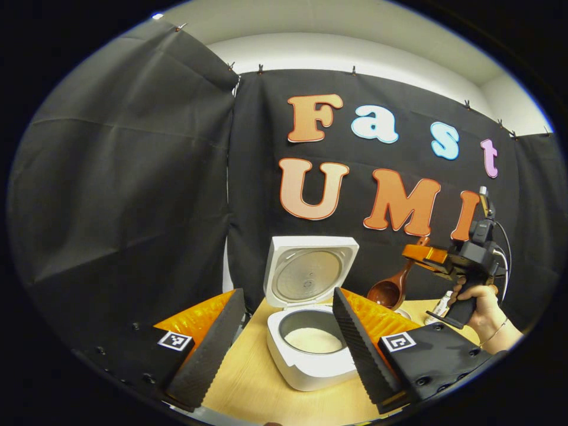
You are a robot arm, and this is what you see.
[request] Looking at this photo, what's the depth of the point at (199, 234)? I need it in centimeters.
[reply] 77.8 cm.
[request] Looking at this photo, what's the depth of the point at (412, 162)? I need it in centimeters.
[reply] 72.4 cm.
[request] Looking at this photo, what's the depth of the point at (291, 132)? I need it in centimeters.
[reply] 85.7 cm.
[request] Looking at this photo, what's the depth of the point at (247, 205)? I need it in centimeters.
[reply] 96.6 cm.
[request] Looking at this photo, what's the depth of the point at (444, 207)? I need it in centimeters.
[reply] 69.7 cm.
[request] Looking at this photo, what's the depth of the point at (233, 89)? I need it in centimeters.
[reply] 83.6 cm.
